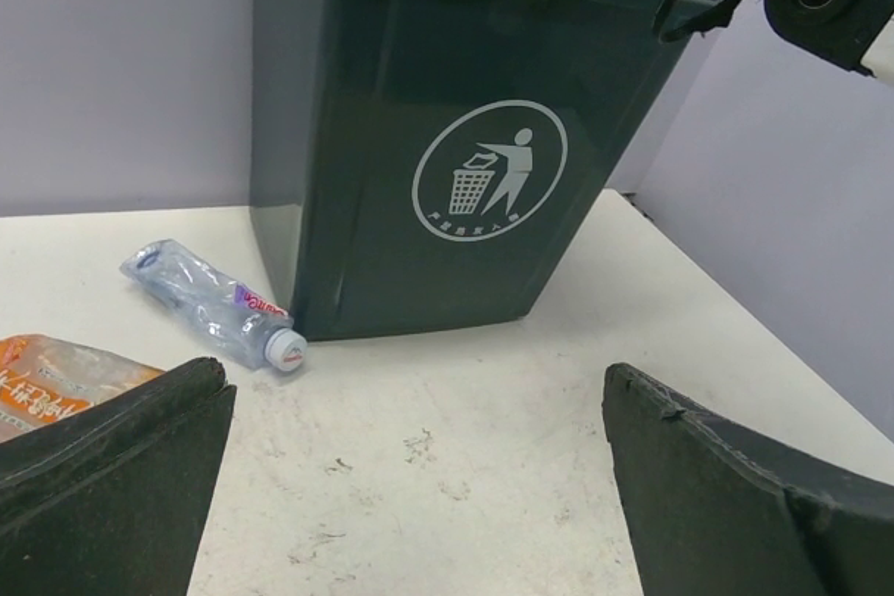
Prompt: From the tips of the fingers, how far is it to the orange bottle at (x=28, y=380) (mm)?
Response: 355 mm.

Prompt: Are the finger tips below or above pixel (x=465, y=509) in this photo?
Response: The finger tips appear above pixel (x=465, y=509) in the photo.

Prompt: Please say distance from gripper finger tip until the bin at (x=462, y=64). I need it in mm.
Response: The gap is 311 mm.

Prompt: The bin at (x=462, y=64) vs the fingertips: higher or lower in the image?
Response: In the image, the bin at (x=462, y=64) appears higher than the fingertips.

